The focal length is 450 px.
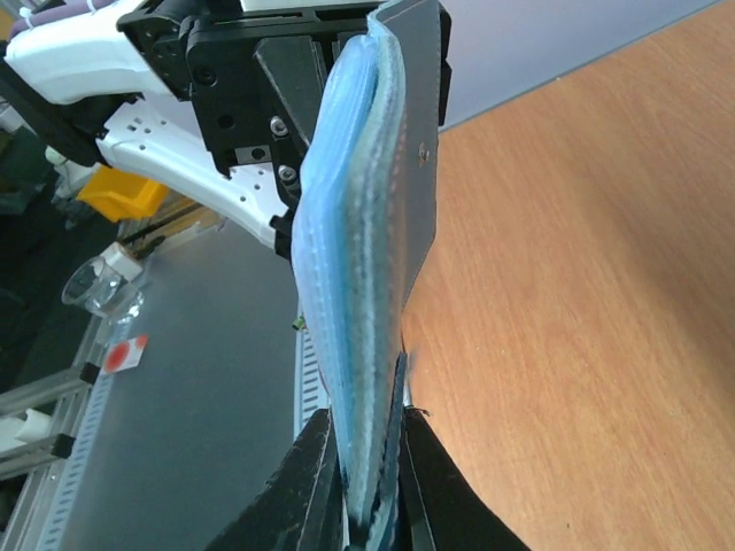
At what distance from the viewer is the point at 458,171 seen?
23.35 inches

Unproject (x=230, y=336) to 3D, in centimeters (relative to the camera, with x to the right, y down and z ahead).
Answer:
(-18.2, 8.8, 61.3)

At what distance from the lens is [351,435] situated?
0.227ft

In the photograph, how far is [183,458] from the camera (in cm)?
52.6

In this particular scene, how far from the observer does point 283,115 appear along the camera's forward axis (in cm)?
14.2

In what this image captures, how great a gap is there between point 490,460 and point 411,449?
338 millimetres

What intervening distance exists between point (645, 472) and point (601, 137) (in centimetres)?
36.3

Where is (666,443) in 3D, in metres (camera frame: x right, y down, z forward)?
(0.218, 0.124, 0.322)

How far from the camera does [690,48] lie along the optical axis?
52.6cm

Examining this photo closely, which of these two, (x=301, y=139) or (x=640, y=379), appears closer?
(x=301, y=139)

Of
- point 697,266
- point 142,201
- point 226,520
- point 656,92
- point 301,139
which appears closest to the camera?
point 301,139

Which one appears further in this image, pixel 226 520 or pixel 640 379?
pixel 226 520

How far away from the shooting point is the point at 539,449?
359 millimetres

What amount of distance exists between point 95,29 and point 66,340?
288.0 centimetres

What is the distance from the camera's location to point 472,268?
0.494m

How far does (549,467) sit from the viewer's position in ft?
1.142

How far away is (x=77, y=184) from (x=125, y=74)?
1067mm

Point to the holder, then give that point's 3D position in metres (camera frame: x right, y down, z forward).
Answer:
(356, 299), at (-0.001, 0.004, 0.067)
